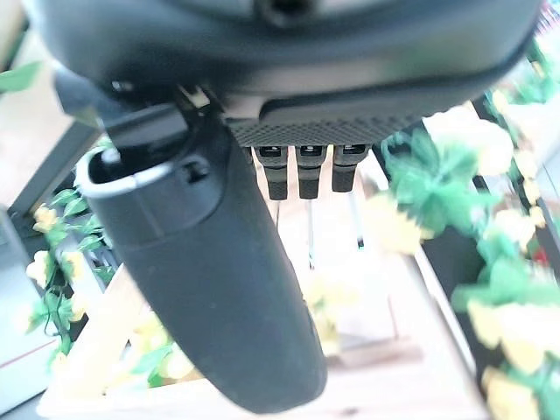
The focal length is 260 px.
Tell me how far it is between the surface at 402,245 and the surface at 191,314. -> Around 13.6 cm, point to point.
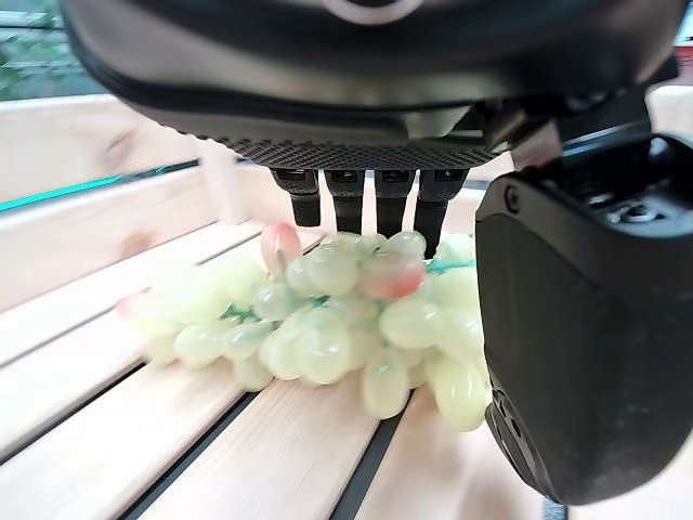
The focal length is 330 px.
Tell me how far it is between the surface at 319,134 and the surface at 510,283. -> Around 4.7 cm, point to point.
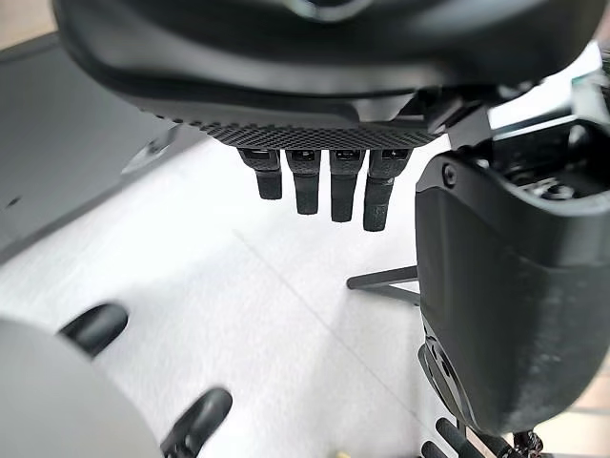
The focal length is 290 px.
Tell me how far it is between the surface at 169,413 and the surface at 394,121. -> Around 62.3 cm, point to point.
